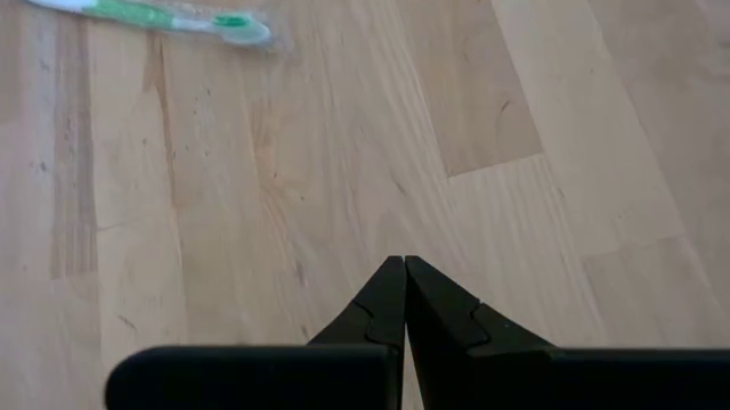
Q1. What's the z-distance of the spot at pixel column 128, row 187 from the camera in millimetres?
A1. 200

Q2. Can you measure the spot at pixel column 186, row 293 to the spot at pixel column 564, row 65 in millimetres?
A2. 221

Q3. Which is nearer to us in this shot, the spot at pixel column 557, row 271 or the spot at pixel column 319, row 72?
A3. spot at pixel column 557, row 271

